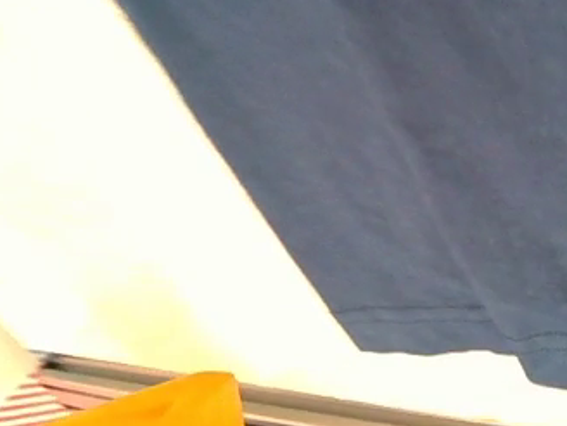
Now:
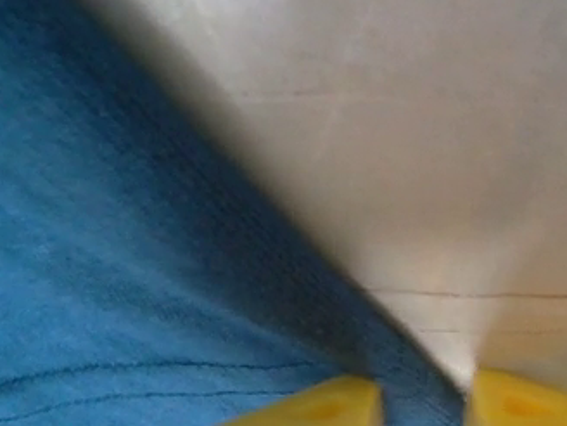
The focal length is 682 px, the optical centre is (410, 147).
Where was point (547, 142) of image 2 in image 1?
out of view
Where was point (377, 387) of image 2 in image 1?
on the gripper
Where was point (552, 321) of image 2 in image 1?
out of view
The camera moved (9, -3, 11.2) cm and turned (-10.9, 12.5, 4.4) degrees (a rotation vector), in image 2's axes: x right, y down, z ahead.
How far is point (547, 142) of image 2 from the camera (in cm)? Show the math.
Same point in image 1: out of view, so can't triangulate
Depth ~ 5.3 cm
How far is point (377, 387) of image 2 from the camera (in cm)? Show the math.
Same point in image 1: it moves with the camera, so can't triangulate
Depth ~ 8.4 cm
